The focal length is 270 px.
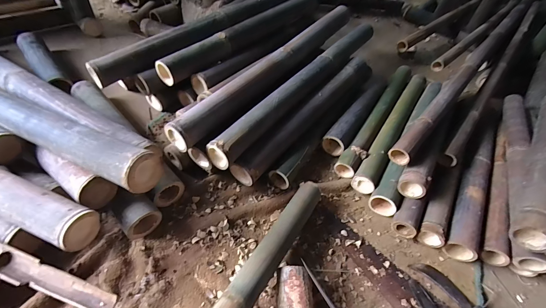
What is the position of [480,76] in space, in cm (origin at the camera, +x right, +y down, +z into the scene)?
(84.6, -31.5, 109.9)

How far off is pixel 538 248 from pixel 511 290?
0.153m

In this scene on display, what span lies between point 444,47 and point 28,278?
161.3 cm

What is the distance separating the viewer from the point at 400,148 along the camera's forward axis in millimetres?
646

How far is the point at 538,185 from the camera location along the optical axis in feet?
1.871

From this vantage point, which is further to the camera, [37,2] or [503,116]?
[37,2]

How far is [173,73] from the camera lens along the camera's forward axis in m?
0.736

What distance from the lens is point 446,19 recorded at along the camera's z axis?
140.5 cm

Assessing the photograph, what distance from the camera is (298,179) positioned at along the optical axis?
745mm

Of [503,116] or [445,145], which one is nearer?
[445,145]

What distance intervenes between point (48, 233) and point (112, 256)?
14.2cm

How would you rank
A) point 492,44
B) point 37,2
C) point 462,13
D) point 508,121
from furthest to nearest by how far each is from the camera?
1. point 462,13
2. point 37,2
3. point 492,44
4. point 508,121

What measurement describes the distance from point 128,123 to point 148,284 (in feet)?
1.434

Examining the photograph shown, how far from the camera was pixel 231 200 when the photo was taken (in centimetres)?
68.1

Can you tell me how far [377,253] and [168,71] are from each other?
0.705m

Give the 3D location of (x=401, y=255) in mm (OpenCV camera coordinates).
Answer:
(304, 240, 639)

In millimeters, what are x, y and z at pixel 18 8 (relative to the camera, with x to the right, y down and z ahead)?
(-1068, -609, 1128)

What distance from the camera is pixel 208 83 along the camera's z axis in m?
0.782

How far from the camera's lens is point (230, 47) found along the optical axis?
85.6cm

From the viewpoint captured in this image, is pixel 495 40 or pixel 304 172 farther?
pixel 495 40

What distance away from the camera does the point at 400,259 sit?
0.632 m

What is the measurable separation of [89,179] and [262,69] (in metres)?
0.496

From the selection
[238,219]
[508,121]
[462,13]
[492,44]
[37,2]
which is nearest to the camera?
[238,219]
